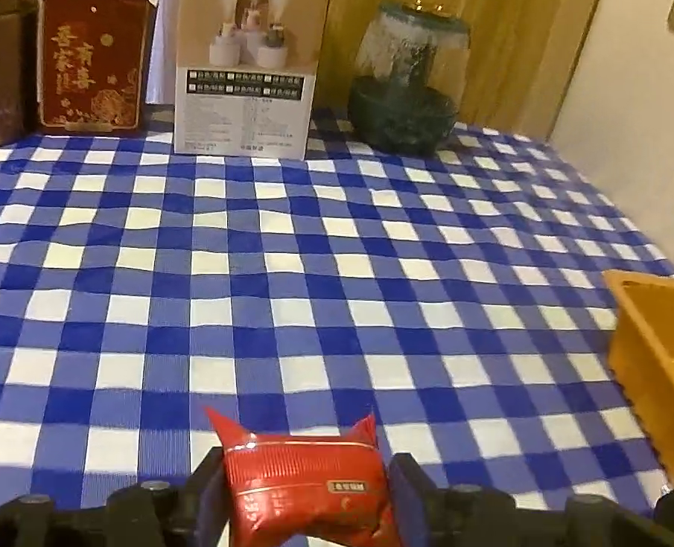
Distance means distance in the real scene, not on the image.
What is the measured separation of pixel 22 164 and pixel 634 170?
2.300 feet

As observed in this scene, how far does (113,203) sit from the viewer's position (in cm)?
44.1

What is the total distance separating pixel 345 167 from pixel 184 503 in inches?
19.40

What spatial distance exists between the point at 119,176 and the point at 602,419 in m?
0.450

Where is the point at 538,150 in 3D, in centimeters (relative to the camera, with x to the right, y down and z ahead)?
(28.9, -18.0, 75.0)

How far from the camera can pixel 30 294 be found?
1.101ft

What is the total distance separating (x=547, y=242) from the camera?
535mm

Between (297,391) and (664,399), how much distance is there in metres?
0.242

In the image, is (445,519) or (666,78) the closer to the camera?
(445,519)

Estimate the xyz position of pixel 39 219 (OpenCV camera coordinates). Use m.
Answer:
(-0.239, -0.048, 0.403)

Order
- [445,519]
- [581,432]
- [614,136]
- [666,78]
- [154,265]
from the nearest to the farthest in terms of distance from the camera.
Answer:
1. [445,519]
2. [581,432]
3. [154,265]
4. [666,78]
5. [614,136]

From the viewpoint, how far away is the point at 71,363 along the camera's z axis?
299mm

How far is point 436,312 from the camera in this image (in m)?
0.407

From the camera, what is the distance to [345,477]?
0.137m

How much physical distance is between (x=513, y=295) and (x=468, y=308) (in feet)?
0.171

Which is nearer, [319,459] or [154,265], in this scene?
[319,459]

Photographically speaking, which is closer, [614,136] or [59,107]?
[59,107]

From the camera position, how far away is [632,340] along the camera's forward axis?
1.166 feet

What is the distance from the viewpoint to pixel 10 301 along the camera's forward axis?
1.063ft

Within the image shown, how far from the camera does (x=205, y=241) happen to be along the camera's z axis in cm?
42.3

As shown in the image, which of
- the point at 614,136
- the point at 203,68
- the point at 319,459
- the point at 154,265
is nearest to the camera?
the point at 319,459

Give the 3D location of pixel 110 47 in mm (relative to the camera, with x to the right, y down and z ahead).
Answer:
(-216, -226, 479)

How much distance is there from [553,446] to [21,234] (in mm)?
413
